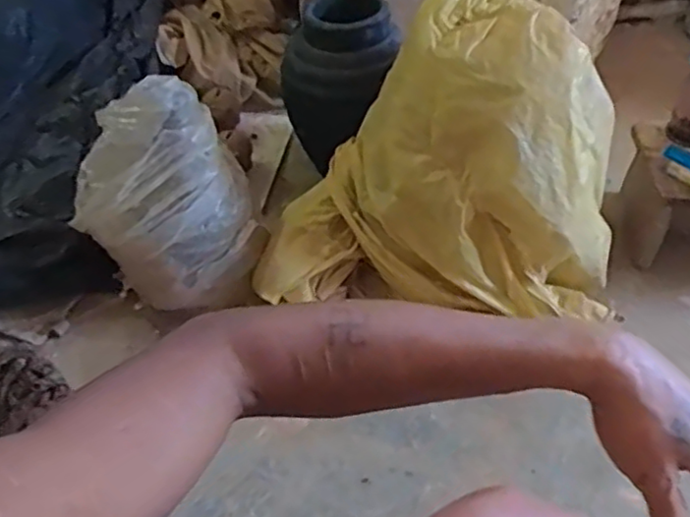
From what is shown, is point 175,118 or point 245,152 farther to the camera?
point 245,152

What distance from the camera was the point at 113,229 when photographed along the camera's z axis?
868mm

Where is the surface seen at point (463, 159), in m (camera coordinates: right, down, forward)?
(0.151, -0.126, 0.832)

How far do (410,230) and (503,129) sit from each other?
18.7 centimetres

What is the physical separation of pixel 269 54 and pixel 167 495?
1183mm

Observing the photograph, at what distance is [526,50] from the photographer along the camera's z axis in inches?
31.33

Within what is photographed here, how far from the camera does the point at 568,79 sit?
791mm

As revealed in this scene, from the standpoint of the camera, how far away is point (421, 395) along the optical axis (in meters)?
0.420

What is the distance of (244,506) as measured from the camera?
784mm

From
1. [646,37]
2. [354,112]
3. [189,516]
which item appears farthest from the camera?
[646,37]

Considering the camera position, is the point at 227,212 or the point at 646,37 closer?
the point at 227,212

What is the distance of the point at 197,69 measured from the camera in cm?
132.9

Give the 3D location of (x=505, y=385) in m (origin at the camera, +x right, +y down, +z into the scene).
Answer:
(0.098, 0.078, 0.399)

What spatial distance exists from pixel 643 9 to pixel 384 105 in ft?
3.336

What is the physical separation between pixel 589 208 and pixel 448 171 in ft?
0.676

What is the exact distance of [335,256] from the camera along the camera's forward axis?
3.075ft

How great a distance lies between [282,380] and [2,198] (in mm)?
806

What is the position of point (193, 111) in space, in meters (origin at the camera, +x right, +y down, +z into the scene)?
(-0.190, -0.184, 0.819)

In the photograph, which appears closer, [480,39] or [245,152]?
[480,39]

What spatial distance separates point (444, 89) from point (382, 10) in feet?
0.883

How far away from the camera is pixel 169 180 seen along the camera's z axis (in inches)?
32.84

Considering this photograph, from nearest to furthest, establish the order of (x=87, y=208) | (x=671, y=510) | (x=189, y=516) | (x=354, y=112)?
(x=671, y=510) < (x=189, y=516) < (x=87, y=208) < (x=354, y=112)

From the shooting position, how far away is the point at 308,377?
1.307 ft
